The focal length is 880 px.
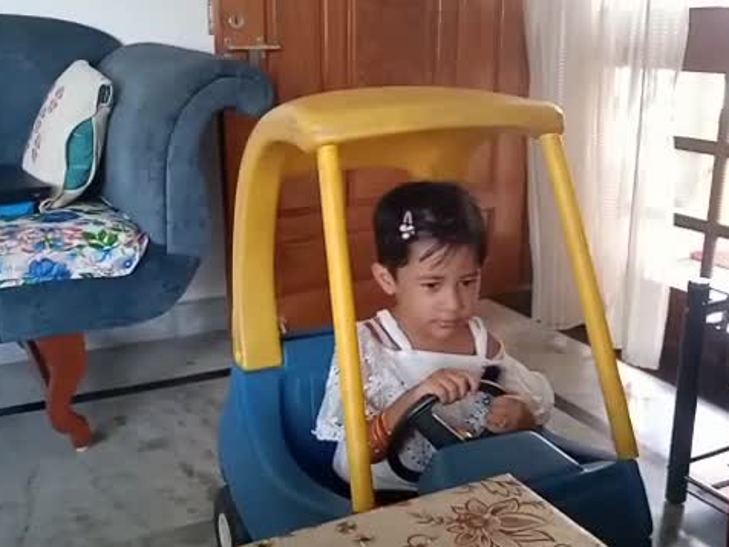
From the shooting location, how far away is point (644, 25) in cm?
230

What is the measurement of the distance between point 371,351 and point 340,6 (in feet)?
4.53

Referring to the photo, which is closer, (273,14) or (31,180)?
(31,180)

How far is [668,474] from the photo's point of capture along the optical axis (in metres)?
1.75

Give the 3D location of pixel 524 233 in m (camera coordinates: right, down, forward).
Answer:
(0.53, -0.13, 2.94)

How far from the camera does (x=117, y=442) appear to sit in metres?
1.99

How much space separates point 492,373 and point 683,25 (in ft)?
4.27

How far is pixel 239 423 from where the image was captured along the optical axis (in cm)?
140

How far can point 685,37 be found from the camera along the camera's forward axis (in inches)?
88.1

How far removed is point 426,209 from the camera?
1.30 metres

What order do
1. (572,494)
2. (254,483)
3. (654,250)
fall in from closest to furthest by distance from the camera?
(572,494) → (254,483) → (654,250)

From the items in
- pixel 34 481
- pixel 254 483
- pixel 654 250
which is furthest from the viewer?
pixel 654 250

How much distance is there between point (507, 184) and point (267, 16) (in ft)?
3.16

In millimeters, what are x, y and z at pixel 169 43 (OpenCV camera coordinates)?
(-544, -640, 2440)

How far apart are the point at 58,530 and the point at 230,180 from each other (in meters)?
1.10

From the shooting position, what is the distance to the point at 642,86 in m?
2.33

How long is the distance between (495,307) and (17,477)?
160cm

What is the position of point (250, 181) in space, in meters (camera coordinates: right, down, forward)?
(-0.17, -0.14, 1.32)

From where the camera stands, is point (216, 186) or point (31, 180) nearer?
point (31, 180)

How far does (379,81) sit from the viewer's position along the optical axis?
2.56 meters

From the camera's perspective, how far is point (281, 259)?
8.28 feet

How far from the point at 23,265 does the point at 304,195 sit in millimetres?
969

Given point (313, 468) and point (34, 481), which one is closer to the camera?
point (313, 468)
